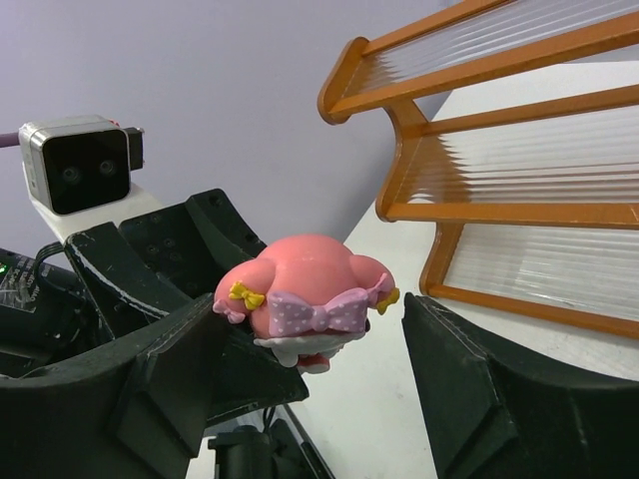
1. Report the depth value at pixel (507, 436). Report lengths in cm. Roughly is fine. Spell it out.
Seven centimetres.
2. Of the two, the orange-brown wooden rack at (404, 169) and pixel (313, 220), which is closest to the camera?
The orange-brown wooden rack at (404, 169).
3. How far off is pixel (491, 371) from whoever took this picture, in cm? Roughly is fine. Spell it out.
Eight centimetres.
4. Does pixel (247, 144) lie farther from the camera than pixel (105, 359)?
Yes.
